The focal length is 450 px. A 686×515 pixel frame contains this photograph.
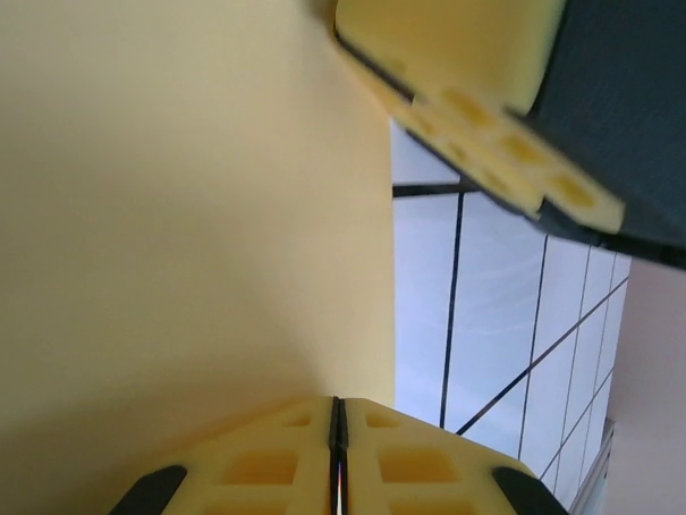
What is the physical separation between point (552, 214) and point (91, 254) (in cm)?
9.5

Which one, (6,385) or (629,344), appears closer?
(6,385)

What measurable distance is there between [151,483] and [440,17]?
0.252 feet

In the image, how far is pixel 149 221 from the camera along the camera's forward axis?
7.2 cm

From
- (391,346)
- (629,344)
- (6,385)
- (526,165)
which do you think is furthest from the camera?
(629,344)

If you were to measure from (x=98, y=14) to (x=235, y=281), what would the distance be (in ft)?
0.158

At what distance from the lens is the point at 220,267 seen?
0.084 metres

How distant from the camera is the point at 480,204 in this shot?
16.5cm

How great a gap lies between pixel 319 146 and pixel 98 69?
0.153ft

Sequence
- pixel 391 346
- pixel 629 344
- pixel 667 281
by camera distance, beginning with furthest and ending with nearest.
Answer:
pixel 629 344
pixel 667 281
pixel 391 346

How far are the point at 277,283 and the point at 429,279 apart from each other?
65 millimetres

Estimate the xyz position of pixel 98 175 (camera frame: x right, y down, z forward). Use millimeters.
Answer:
(-36, -12, 64)

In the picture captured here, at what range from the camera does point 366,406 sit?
0.085 meters

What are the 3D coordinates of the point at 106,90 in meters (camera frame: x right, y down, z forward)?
(-0.034, -0.024, 0.063)

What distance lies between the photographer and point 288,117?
0.295 ft

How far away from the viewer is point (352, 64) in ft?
0.320

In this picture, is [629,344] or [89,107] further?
[629,344]

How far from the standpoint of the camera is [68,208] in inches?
2.45

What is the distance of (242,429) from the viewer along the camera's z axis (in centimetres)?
7.5

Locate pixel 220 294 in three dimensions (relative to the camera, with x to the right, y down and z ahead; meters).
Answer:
(-0.023, 0.007, 0.085)

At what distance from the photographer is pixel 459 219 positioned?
0.507 feet

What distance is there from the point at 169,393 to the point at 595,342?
0.398 m

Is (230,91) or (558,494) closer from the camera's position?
(230,91)
